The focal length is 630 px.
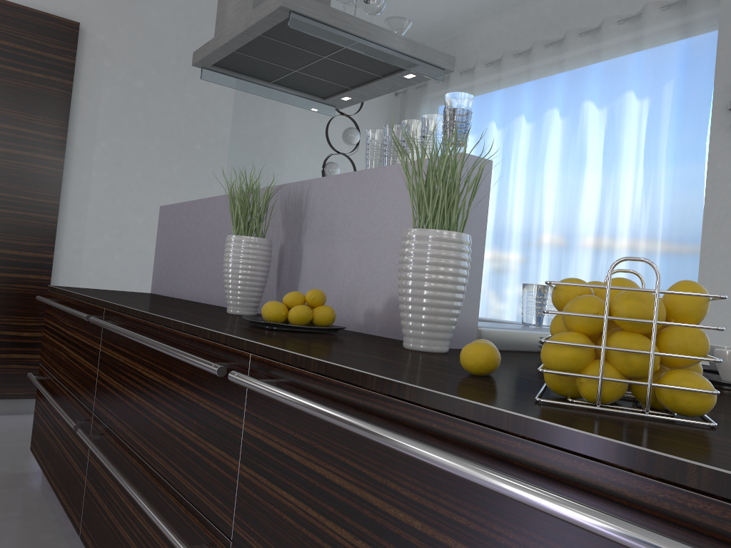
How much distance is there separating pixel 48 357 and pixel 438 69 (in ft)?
7.10

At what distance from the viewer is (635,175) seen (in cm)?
429

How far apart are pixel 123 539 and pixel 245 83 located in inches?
95.5

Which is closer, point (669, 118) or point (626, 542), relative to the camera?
point (626, 542)

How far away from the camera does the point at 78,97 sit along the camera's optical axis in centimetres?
410

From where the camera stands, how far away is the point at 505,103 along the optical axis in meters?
5.33

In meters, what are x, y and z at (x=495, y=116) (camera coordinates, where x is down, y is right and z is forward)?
(-1.37, 1.12, 5.50)

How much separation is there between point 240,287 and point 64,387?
39.0 inches

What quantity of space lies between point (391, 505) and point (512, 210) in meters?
4.67

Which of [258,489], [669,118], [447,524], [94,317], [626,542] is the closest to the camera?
[626,542]

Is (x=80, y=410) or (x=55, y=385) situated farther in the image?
(x=55, y=385)

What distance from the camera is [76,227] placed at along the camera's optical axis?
4.12 m

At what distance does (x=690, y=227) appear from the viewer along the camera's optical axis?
3971 mm

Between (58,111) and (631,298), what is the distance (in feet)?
13.4

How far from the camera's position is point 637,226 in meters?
4.25

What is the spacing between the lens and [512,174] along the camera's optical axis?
526 centimetres

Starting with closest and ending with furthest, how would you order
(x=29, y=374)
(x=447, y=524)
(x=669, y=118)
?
(x=447, y=524), (x=29, y=374), (x=669, y=118)

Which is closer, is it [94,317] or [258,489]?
[258,489]

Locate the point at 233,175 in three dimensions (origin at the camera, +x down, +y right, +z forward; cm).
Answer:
(-88, -118, 565)

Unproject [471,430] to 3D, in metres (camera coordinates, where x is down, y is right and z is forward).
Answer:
(0.17, 0.12, 0.69)

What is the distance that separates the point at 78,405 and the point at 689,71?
157 inches

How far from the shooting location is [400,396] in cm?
79

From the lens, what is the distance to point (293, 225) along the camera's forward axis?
2051 millimetres
